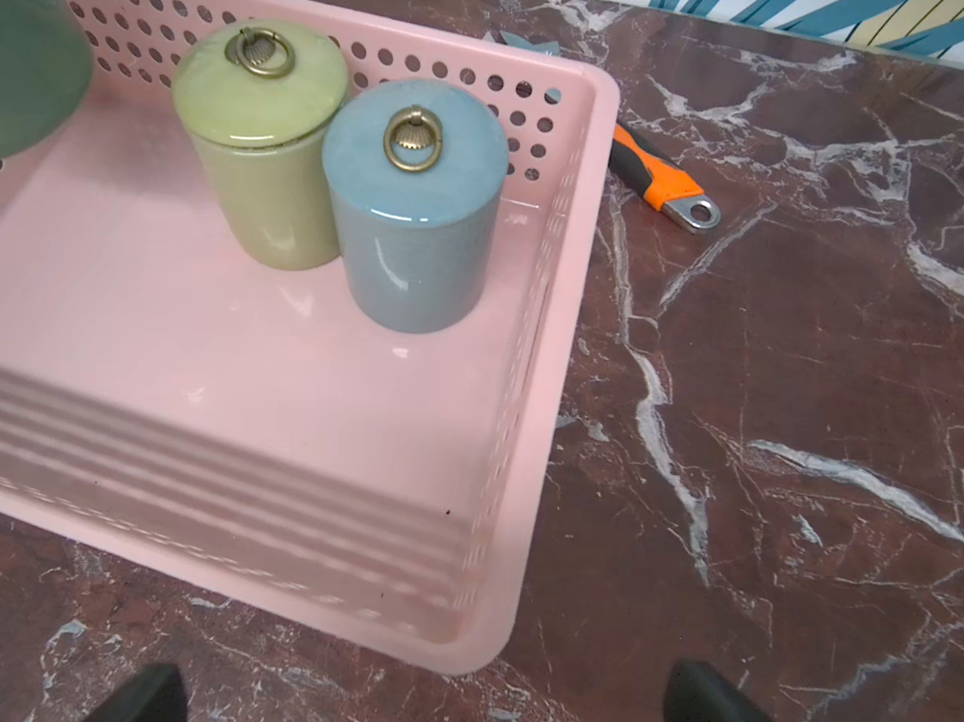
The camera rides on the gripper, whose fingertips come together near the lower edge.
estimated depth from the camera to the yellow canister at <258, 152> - 22.3 cm.
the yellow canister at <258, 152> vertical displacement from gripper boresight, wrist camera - Up by 7.7 cm.
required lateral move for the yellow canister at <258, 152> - Left.
